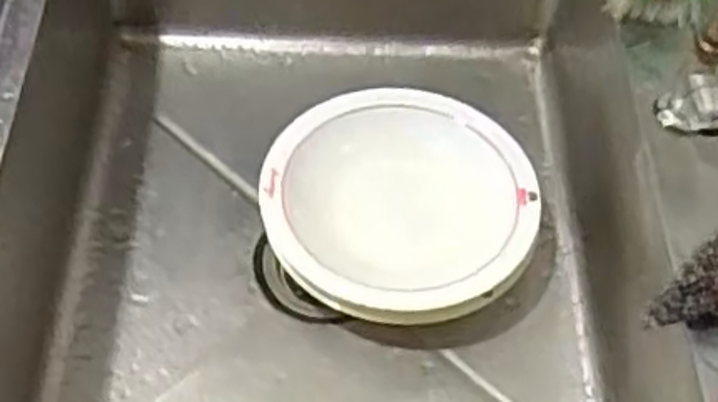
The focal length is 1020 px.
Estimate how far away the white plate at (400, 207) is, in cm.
78.7
